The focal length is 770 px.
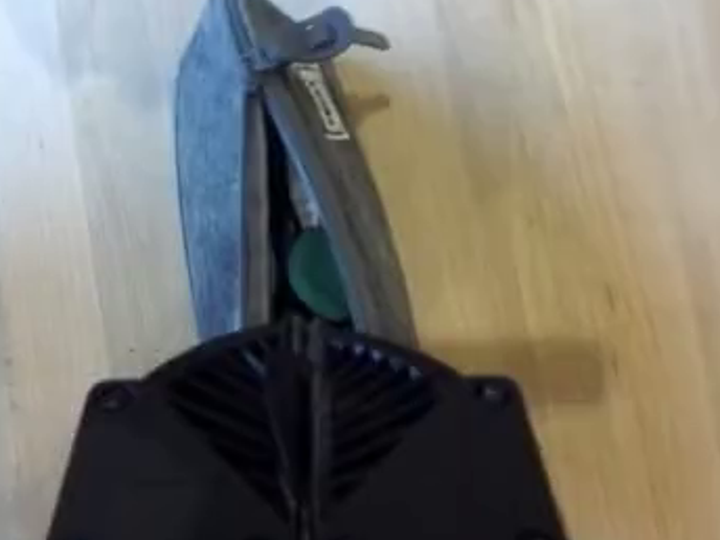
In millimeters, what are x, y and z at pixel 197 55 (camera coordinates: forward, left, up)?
(327, 70, 92)

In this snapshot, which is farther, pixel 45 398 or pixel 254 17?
pixel 45 398

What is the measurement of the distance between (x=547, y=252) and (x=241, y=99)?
0.164m

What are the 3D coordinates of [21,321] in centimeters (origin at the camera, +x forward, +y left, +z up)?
(35.3, 16.1, -2.4)

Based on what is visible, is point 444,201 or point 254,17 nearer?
point 254,17

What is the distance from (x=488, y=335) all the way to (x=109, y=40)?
233 mm

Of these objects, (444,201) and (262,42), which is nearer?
(262,42)

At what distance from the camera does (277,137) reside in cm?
29.3

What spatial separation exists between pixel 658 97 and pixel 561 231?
0.261ft

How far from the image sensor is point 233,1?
300 mm

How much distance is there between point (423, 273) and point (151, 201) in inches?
5.29

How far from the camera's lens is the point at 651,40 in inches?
15.06

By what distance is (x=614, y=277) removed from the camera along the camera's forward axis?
0.368 m

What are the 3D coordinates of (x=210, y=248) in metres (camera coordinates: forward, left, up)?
(0.313, 0.062, 0.009)

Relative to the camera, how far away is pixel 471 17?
0.381m

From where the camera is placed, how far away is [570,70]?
37.9 cm

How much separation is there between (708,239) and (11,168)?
333mm

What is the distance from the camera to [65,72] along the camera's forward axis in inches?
14.52

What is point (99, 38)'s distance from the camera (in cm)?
37.2

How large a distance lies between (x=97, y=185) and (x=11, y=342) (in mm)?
86

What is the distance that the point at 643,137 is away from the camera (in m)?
0.377
